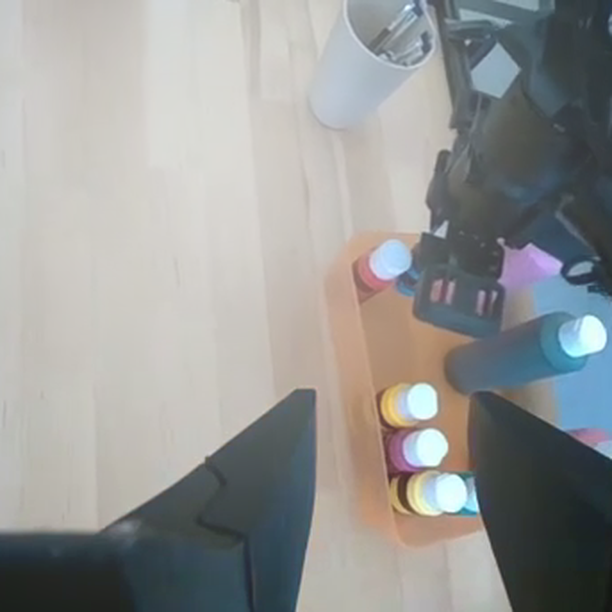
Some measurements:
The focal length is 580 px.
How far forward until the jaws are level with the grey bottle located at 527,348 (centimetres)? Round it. 33
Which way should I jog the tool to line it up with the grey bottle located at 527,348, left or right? right
